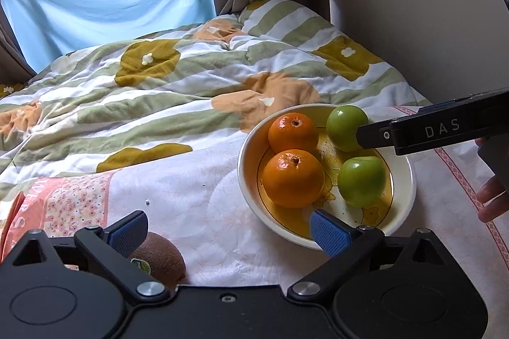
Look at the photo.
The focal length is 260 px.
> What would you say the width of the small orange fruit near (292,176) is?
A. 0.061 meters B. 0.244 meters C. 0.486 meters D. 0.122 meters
A
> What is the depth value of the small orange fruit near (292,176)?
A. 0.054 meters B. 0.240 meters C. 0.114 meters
B
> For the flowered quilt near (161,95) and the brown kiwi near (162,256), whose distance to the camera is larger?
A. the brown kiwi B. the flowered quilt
B
